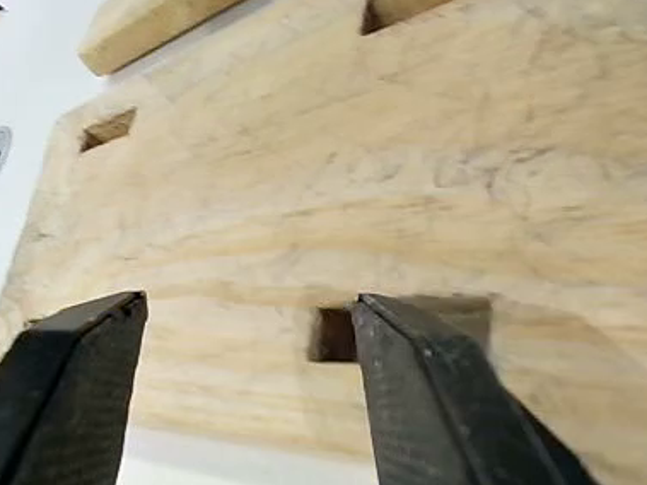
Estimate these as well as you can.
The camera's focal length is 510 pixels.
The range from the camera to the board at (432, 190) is 116 mm.
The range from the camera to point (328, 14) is 155 mm.
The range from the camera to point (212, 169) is 158 mm.
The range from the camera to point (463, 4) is 132 mm.
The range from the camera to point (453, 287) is 105 mm.
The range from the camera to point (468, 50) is 125 mm.
